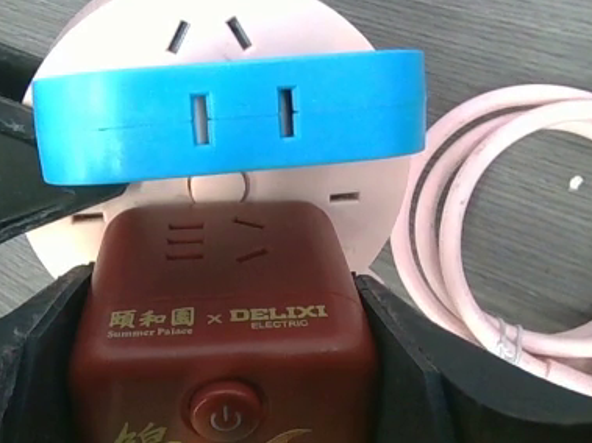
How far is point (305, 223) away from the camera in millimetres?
138

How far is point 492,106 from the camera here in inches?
8.84

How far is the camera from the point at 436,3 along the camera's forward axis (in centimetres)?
23.9

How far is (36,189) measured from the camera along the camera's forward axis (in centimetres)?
13.5

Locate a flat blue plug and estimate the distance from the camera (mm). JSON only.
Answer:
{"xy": [230, 122], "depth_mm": 107}

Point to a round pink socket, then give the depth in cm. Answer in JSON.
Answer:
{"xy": [206, 21], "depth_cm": 13.2}

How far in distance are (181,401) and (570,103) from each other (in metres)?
0.168

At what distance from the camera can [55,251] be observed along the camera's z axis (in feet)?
0.501

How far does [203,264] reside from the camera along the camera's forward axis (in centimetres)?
12.3

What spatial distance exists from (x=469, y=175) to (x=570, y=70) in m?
0.051

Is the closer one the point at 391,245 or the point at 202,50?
the point at 202,50

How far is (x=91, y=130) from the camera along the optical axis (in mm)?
101

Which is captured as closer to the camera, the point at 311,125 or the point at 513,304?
the point at 311,125

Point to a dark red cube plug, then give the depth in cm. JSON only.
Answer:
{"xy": [222, 372], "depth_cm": 10.3}

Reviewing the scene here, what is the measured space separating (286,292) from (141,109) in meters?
0.043

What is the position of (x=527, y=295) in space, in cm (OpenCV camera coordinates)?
(8.4, 2.7, 23.2)

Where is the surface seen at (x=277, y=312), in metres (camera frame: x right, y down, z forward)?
(-0.004, 0.017, 0.111)

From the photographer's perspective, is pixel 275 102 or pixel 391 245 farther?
pixel 391 245

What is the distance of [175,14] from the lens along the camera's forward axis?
0.426 feet
